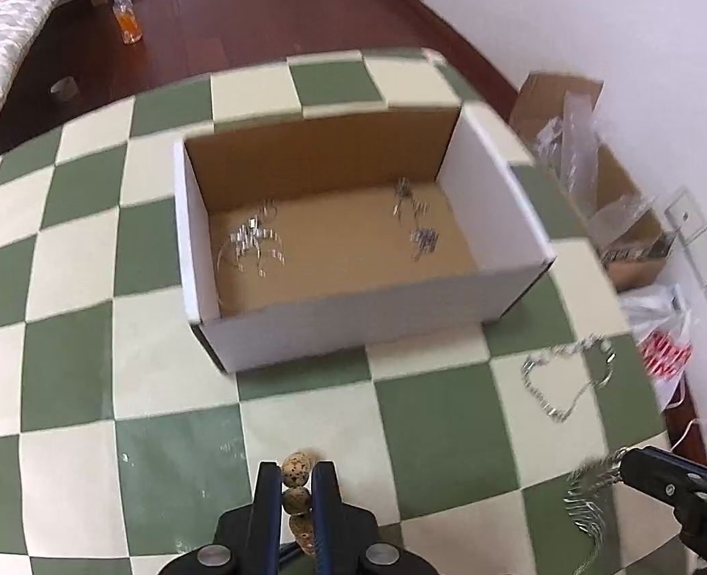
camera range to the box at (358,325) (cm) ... 21.3
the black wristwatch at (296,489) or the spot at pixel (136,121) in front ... Not in the image.
